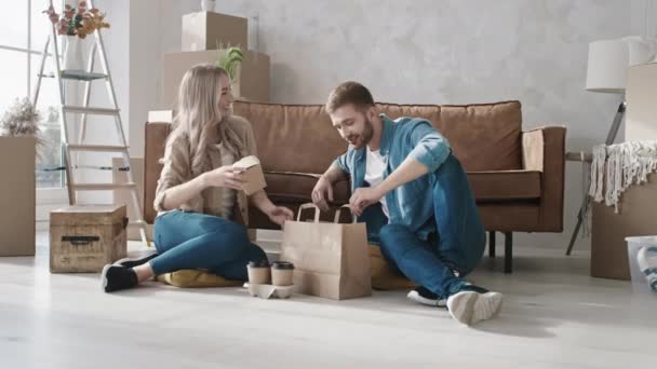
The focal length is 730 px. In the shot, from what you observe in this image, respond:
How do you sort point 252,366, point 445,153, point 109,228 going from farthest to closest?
point 109,228 → point 445,153 → point 252,366

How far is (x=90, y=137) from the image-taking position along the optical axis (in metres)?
5.71

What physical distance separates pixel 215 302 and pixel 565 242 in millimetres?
2807

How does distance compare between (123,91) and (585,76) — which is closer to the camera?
(585,76)

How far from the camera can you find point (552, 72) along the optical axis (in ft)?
15.2

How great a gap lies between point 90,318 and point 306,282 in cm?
79

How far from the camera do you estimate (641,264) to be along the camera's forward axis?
115 inches

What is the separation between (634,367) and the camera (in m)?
1.73

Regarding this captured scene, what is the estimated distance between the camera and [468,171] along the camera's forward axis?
12.6ft

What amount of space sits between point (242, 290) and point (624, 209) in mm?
1695

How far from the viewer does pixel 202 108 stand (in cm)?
289

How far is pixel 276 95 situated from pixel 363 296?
10.0 feet

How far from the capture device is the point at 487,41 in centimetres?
481

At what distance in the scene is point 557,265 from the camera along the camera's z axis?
3.80 m

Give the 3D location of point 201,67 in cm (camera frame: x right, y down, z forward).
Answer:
(-51, -47, 293)

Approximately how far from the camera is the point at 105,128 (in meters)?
5.64

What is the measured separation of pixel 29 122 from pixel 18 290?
4.58 ft

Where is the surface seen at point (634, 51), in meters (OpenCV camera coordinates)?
(1.64, -0.71, 3.90)

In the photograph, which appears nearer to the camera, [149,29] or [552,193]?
[552,193]

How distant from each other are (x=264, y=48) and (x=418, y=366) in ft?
13.6

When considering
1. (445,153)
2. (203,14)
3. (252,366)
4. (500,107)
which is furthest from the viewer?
(203,14)

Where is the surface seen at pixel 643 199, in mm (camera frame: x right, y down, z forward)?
(1353, 63, 3131)

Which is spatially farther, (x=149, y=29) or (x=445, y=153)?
(x=149, y=29)
